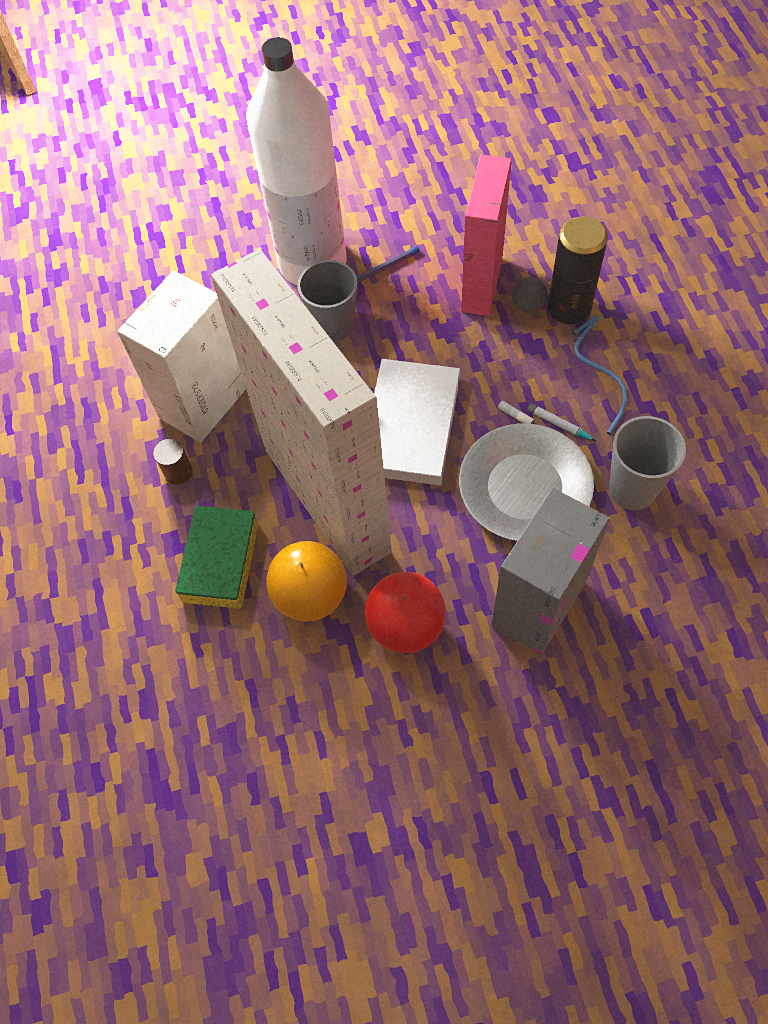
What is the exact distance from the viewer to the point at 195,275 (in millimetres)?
1232

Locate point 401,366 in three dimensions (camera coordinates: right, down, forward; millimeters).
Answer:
(20, -170, 1129)

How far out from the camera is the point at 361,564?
1026 mm

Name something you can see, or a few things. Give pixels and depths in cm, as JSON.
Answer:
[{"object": "pen", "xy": [558, 422], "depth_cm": 110.1}]

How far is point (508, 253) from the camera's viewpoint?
1.224m

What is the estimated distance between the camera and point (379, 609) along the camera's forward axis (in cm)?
94.8

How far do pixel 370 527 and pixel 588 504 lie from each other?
0.249 meters

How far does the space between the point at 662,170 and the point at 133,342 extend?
0.739 meters

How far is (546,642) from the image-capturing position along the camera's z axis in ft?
3.147

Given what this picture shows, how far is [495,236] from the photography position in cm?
105.6

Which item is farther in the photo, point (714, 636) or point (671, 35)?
point (671, 35)

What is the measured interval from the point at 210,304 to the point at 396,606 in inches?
14.35

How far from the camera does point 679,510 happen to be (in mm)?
1055

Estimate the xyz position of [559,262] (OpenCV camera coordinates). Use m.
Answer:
(0.197, -0.281, 1.088)

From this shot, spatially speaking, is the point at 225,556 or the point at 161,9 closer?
the point at 225,556

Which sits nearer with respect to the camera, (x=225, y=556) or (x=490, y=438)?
(x=225, y=556)

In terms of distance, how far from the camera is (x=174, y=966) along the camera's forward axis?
878 millimetres

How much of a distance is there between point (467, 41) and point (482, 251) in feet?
1.650
